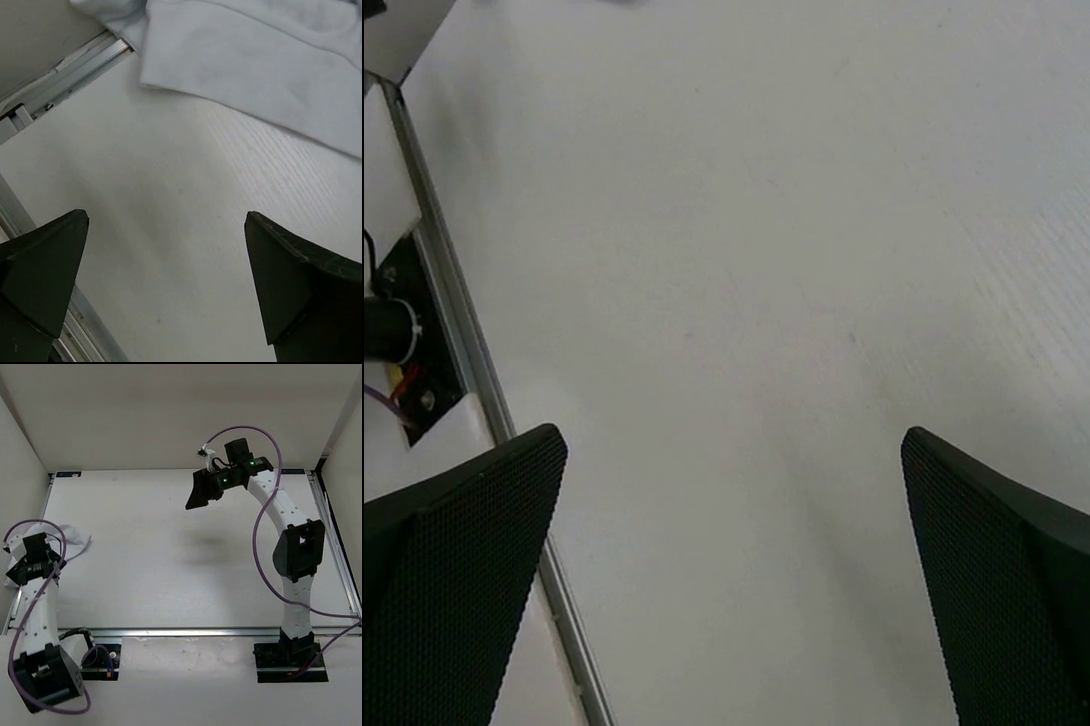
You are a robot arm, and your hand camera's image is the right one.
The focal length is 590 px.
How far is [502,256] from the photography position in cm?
54.4

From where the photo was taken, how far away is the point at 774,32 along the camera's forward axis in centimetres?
38.2

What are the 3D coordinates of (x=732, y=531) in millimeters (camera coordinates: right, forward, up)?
(4, 387, -111)

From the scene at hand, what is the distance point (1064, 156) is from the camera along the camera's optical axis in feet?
0.913

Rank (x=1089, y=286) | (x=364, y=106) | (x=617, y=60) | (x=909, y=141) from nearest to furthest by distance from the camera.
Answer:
(x=1089, y=286) < (x=909, y=141) < (x=617, y=60) < (x=364, y=106)

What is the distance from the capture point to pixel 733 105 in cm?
39.8

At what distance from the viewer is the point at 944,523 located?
0.381 ft

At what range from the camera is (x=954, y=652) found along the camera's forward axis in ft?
0.359

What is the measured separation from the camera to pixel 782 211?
1.226 ft

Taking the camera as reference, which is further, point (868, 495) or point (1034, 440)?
point (868, 495)

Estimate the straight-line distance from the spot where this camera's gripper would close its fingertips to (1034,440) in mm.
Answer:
203

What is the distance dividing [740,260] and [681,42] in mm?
173

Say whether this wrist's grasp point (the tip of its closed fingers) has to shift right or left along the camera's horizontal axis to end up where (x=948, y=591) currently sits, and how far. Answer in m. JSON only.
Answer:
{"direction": "right", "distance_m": 0.042}

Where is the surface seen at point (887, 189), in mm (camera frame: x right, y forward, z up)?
(92, 333, 98)

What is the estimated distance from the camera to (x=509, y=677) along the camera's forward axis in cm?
50.9

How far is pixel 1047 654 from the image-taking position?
7.4 cm

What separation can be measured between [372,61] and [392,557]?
79.6cm

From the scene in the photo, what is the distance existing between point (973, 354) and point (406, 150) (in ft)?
2.041

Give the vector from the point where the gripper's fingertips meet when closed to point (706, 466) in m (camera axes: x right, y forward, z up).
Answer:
(-0.015, 0.252, -0.051)

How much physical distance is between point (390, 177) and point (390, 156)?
0.92 inches

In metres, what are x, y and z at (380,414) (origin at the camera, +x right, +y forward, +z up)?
(-0.373, 0.653, -0.057)

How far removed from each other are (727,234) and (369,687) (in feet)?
1.141

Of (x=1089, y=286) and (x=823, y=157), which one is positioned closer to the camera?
(x=1089, y=286)

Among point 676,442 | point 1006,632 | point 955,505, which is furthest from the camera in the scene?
point 676,442

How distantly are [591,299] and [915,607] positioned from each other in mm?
320

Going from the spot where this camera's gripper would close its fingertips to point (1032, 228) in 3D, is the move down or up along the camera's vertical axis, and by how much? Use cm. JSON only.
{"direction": "up", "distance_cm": 8.5}

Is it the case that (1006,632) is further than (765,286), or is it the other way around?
(765,286)
